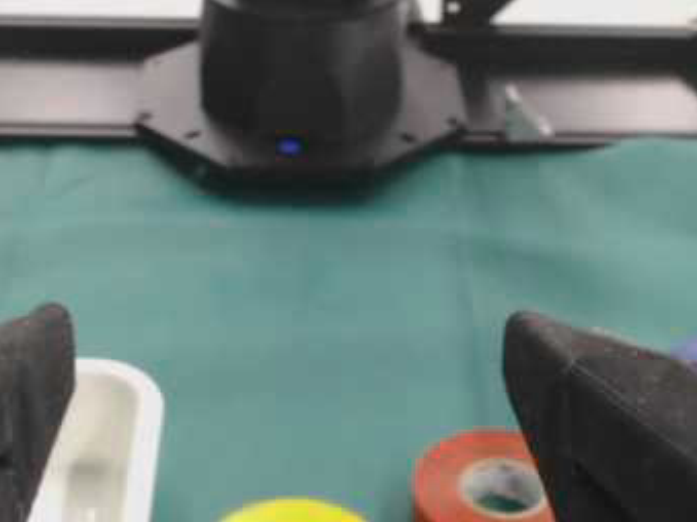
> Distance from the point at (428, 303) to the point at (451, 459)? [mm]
147mm
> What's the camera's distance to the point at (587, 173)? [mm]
807mm
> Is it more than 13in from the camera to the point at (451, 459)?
Yes
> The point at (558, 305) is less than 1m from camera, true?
Yes
